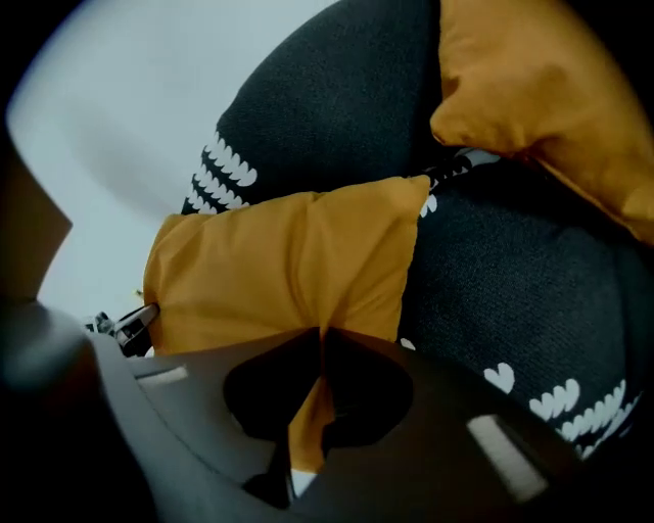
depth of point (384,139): 17.3 cm
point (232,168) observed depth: 21.1 cm
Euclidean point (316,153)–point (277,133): 6.3 cm
